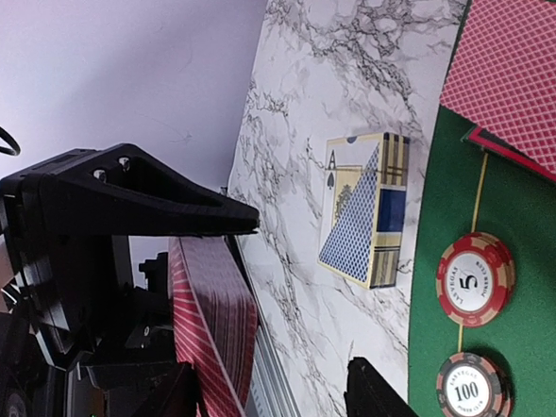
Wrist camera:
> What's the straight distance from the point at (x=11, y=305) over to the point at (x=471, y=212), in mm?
214 mm
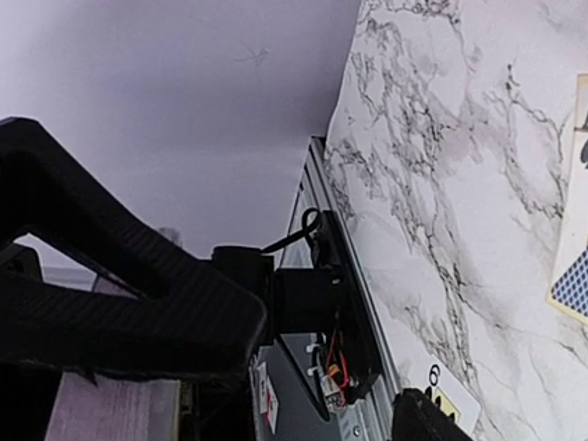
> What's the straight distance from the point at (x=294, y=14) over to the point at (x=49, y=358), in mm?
486 mm
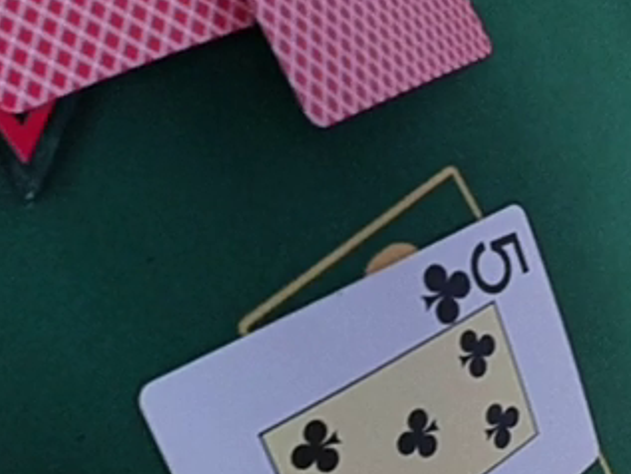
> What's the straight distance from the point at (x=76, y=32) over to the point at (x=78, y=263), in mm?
35 mm
